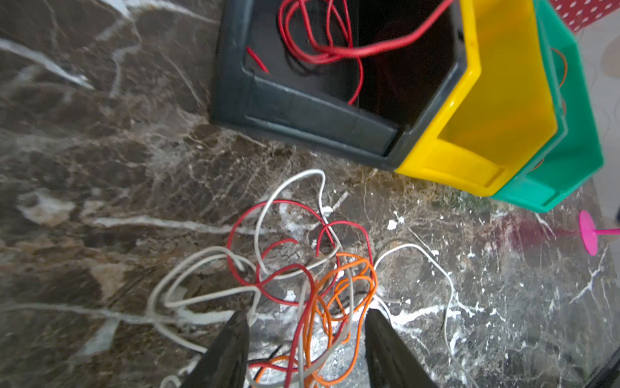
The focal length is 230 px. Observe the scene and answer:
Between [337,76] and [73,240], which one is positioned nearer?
[73,240]

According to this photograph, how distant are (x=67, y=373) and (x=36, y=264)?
4.3cm

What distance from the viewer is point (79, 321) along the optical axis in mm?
94

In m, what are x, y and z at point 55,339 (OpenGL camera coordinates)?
(-0.101, -0.054, -0.090)

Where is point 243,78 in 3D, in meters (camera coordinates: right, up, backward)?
(-0.028, 0.045, -0.096)

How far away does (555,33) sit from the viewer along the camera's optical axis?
24.6 centimetres

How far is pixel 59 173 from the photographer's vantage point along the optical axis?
9.7 centimetres

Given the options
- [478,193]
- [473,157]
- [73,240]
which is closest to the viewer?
[73,240]

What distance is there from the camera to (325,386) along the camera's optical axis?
138 mm

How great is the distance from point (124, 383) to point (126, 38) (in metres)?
0.154

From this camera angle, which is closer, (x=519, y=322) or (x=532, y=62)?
(x=532, y=62)

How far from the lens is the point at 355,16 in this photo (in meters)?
0.201

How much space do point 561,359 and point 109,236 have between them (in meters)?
0.487

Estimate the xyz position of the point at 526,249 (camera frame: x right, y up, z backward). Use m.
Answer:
(0.275, -0.066, -0.297)

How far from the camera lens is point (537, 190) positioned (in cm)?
23.4

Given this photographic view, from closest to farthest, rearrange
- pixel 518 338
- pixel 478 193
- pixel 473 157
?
pixel 473 157 → pixel 478 193 → pixel 518 338

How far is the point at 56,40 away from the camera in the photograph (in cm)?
10.4

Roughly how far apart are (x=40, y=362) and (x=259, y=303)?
87 mm

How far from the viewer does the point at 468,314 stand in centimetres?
21.9

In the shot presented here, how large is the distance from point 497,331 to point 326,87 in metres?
0.281

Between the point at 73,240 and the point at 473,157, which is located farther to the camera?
the point at 473,157

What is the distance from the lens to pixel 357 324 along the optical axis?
15.9cm

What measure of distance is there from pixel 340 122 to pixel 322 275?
90 mm
